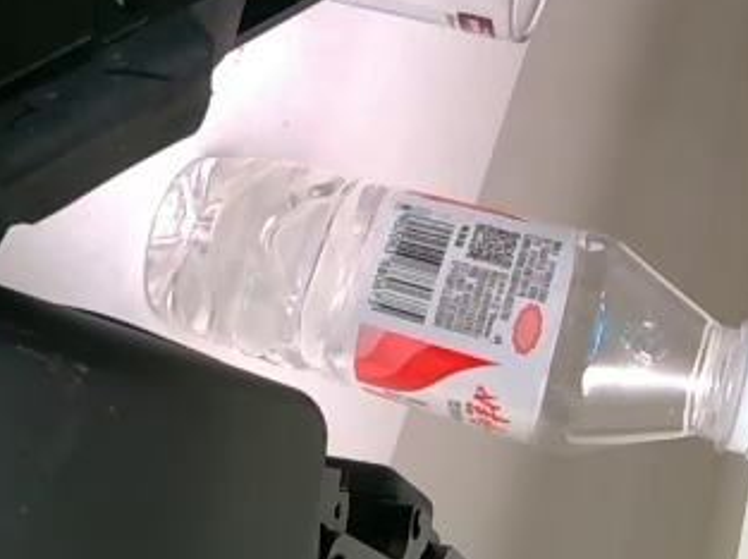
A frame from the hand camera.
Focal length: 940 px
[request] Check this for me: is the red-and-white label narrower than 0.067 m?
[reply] yes
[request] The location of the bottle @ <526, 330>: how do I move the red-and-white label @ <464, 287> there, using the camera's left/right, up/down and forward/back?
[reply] 0.013 m right, 0.009 m down, 0.007 m back
